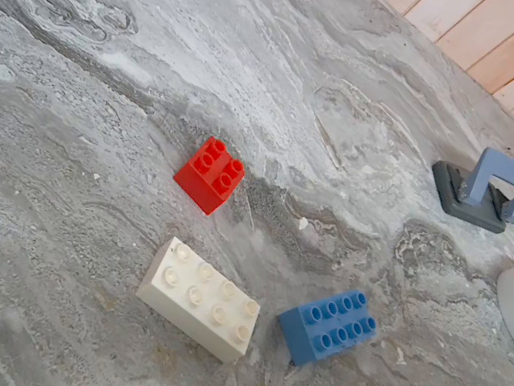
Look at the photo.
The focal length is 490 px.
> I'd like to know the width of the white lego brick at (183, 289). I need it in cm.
~3.5 cm.
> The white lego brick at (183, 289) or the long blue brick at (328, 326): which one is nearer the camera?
The white lego brick.
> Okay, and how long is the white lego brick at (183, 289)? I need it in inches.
~2.6 in.
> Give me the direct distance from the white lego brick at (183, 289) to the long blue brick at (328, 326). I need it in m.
~0.104 m.
